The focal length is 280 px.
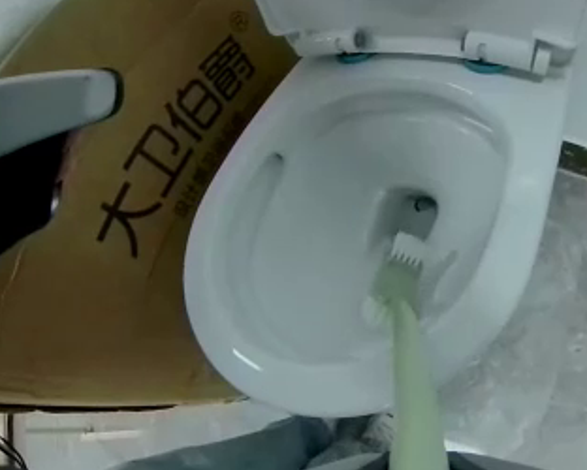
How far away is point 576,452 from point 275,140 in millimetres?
759

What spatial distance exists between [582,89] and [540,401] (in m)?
0.65

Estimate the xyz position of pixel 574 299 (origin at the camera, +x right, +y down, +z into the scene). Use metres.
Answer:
(0.565, 0.101, 0.383)

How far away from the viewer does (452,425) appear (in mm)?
404

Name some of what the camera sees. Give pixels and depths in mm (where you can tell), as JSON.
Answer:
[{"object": "cardboard box", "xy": [132, 313]}, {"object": "toilet brush", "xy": [407, 408]}, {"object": "toilet bowl", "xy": [279, 241], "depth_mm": 410}]

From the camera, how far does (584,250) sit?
41.6 cm

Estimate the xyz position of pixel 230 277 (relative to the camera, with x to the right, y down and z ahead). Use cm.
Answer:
(-7.2, 4.5, 33.9)

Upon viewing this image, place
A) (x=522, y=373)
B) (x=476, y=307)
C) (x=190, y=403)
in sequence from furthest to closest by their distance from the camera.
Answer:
(x=190, y=403) > (x=522, y=373) > (x=476, y=307)

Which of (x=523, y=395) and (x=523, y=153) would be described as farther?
(x=523, y=395)

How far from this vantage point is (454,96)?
29.2cm

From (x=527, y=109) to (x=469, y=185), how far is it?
130 mm

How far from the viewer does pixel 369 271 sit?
0.43 m

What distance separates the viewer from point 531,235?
0.561 feet

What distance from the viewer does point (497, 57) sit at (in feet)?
0.79

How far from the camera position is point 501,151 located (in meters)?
0.26

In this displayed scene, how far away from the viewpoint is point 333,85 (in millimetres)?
380

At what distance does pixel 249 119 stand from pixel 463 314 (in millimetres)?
481

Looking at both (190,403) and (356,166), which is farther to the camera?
(190,403)
